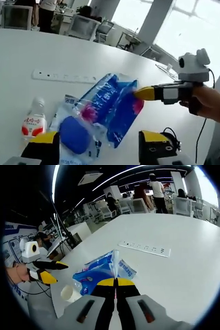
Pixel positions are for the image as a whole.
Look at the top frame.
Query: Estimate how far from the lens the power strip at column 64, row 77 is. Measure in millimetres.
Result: It's about 421 mm away.
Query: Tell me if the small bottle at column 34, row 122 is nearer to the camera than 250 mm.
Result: Yes
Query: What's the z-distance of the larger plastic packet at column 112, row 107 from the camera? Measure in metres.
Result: Roughly 0.20 m from the viewpoint.
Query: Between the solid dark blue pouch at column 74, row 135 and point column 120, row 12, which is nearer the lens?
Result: the solid dark blue pouch at column 74, row 135
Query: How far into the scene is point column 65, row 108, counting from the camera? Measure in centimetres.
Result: Roughly 29 cm.
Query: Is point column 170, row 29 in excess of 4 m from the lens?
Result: No
